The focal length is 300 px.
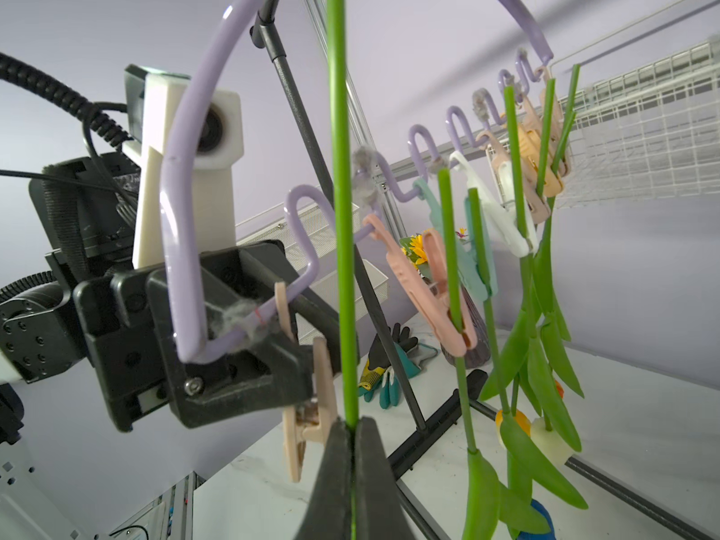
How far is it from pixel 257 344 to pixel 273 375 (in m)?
0.011

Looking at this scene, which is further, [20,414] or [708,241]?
[708,241]

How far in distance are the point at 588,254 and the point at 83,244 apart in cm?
62.3

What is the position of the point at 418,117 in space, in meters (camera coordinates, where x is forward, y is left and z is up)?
(0.637, -0.122, 0.302)

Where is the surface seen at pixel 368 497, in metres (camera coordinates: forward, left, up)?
(0.066, -0.002, -0.045)

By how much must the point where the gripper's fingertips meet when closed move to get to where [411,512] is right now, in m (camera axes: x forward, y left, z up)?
(0.328, -0.072, -0.261)

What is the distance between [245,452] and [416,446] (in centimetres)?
41.1

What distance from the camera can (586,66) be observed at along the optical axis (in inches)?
15.04

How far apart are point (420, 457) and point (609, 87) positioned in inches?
21.20

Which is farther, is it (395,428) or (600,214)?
(395,428)

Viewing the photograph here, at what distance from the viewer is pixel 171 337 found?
0.122 meters

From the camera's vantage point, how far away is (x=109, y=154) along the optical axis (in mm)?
170

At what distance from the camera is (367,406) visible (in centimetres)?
65.4

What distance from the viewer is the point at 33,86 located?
12.8 centimetres

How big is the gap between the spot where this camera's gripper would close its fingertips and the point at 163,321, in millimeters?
85

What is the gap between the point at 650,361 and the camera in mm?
493

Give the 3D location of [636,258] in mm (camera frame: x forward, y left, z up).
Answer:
(445, -396, 16)

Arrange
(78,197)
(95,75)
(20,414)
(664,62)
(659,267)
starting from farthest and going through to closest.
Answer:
(95,75)
(659,267)
(20,414)
(664,62)
(78,197)

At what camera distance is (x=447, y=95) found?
558 mm

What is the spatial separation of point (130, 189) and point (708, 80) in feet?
1.675

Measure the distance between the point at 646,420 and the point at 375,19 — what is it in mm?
780

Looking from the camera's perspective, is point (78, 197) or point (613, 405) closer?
point (78, 197)

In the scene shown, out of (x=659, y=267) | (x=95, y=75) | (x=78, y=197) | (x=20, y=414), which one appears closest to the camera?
(x=78, y=197)

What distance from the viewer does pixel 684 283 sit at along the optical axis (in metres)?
0.415

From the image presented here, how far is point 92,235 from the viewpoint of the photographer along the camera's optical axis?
17.7 cm

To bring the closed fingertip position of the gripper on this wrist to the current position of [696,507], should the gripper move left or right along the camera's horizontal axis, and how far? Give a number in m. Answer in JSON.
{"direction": "right", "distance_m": 0.351}

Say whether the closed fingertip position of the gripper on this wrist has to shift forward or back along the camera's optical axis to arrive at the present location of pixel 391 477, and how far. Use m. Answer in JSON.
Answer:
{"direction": "back", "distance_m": 0.025}
